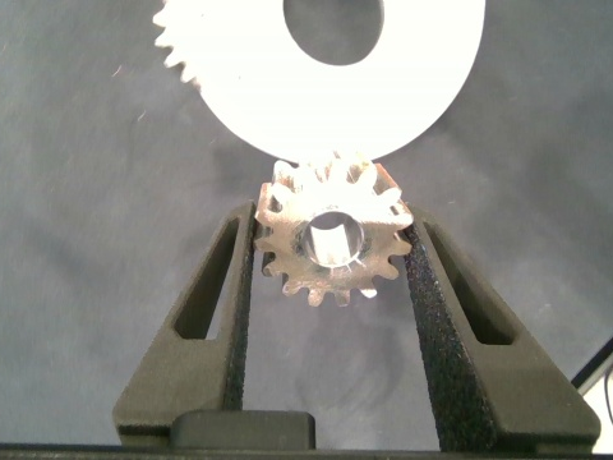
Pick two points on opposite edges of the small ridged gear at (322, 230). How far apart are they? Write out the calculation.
True span ≈ 3.6 cm
Endpoints: (259, 230), (399, 230)
Span in the image = 399 − 259 = 140 px
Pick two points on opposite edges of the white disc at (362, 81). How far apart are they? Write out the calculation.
True span ≈ 12.9 cm
Endpoints: (196, 81), (464, 81)
Span in the image = 464 − 196 = 268 px
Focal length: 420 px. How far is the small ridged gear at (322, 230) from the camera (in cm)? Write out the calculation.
Distance from the camera = focal length × true span / span in the image = 420 × 3.6 / 140 = 10.8 cm
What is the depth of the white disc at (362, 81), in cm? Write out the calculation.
Distance from the camera = focal length × true span / span in the image = 420 × 12.9 / 268 = 20.2 cm
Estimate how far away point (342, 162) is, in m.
0.10
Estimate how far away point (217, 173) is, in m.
0.21
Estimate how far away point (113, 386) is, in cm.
22.2
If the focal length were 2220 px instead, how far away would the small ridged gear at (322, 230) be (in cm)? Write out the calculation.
Distance from the camera = focal length × true span / span in the image = 2220 × 3.6 / 140 = 57.1 cm
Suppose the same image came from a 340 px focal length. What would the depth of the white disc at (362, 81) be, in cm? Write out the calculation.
Distance from the camera = focal length × true span / span in the image = 340 × 12.9 / 268 = 16.4 cm
